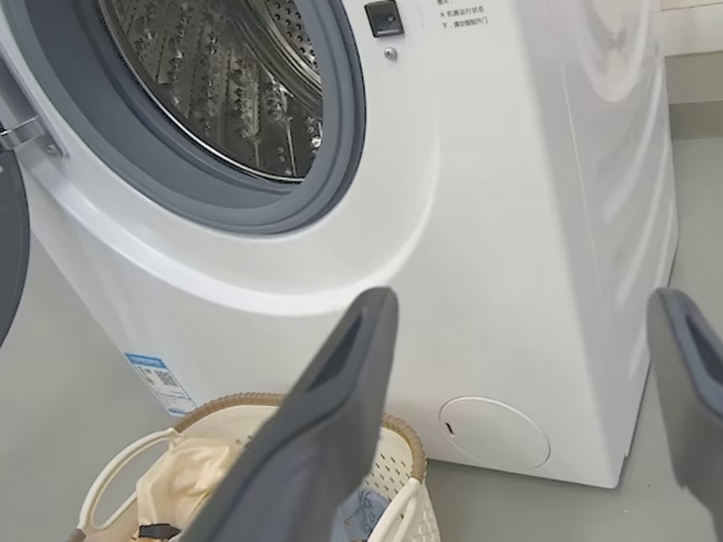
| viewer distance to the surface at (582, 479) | 20.9 inches. |
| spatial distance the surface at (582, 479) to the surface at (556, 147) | 12.3 inches. |
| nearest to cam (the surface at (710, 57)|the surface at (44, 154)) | The surface at (44, 154). |
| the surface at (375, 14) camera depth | 14.6 inches. |
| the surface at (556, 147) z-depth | 14.2 inches. |
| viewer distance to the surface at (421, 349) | 20.7 inches. |
